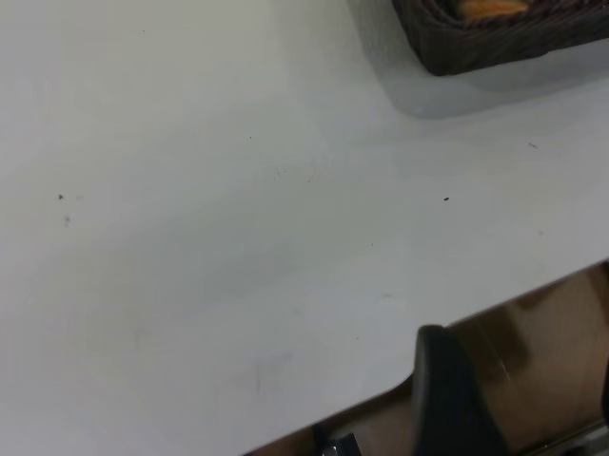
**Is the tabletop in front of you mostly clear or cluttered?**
mostly clear

**Now find how far the basket at (495, 43) is from point (320, 224). Tell me briefly.**
The distance is about 18.4 centimeters.

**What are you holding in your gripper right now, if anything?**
You don't appear to be holding anything.

**Please give distance of point (119, 123) from point (585, 158). Tell me briefly.**
I get 37.1 centimeters.

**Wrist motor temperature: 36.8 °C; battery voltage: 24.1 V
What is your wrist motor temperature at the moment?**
36.8 °C

**From the camera's point of view, is the basket at (495, 43) more than 21 centimeters away?**
Yes

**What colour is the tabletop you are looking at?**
white or pale grey

